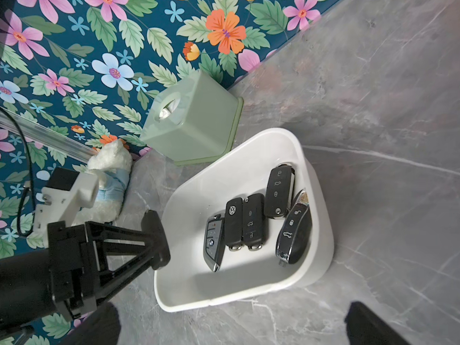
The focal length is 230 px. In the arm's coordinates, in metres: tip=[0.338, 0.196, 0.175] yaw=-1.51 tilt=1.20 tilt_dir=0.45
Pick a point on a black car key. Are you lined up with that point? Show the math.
Black car key: at (281, 177)
Going straight down, the gripper lands at: (366, 332)
Error right in the picture ≈ -0.044 m
Error up in the picture ≈ 0.152 m
Picture right, in the arm's axes = (cos(yaw), sin(yaw)) = (cos(-1.51), sin(-1.51)) = (0.061, -0.998)
Picture up, in the arm's axes = (-sin(yaw), cos(yaw)) = (0.998, 0.061)
Move = error right · picture right + error up · picture up = -0.044 · (0.061, -0.998) + 0.152 · (0.998, 0.061) = (0.149, 0.053) m
Target = tip + move = (0.338, 0.196) + (0.149, 0.053) = (0.487, 0.249) m
Distance to move = √(0.149² + 0.053²) = 0.158 m
Lined up (within 0.02 m)? 0.158 ≥ 0.02, so no
